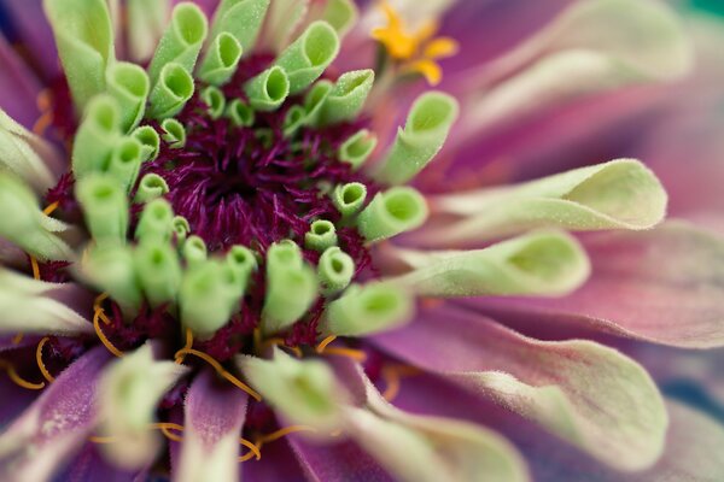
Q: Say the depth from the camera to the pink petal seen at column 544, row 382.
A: Seen from the camera, the pink petal seen at column 544, row 382 lies at a depth of 10.9 cm.
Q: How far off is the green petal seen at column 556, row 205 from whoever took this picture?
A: From the viewpoint of this photo, the green petal seen at column 556, row 205 is 11.0 cm away.
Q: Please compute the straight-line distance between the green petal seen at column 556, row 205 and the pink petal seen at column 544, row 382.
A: The real-world distance between the green petal seen at column 556, row 205 and the pink petal seen at column 544, row 382 is approximately 1.2 cm.
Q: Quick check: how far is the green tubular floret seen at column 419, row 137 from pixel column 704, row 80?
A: As the crow flies, the green tubular floret seen at column 419, row 137 to pixel column 704, row 80 is 3.8 cm.
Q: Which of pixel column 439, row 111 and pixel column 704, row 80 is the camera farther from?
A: Checking pixel column 439, row 111 against pixel column 704, row 80, the farther from the camera turns out to be pixel column 704, row 80.
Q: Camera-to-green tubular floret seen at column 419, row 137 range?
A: Looking through the camera, the green tubular floret seen at column 419, row 137 is about 11.0 cm away.
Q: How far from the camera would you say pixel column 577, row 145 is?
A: Pixel column 577, row 145 is at a depth of 13.5 cm.
